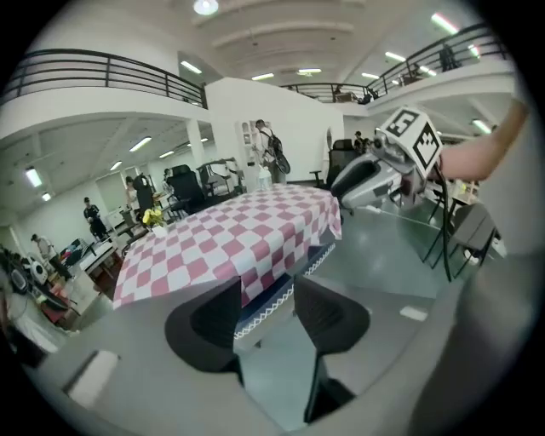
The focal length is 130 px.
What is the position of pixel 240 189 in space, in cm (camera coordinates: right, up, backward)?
(-81.1, 77.2, -366.1)

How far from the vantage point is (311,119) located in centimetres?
289.4

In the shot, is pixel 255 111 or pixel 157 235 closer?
pixel 157 235

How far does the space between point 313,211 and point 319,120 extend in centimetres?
364.4

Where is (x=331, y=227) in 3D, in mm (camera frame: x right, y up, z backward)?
(445, -85, -843)

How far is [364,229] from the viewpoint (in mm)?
1517

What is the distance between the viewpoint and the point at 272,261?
48.9 cm

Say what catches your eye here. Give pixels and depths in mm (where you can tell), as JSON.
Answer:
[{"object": "cloth", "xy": [229, 239], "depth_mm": 480}, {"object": "backrest", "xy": [270, 305]}]

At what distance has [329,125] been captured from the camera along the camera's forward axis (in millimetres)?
2922

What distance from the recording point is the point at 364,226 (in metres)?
1.57

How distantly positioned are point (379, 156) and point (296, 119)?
376.4 centimetres

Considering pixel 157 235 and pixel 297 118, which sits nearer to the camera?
pixel 157 235

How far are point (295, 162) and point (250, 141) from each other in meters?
1.37

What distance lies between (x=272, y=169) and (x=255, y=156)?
0.75 metres

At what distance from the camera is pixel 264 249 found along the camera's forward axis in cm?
43.4

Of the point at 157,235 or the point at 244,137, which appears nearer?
the point at 157,235

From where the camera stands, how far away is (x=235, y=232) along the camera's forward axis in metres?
0.52

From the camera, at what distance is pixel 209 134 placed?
4005 millimetres
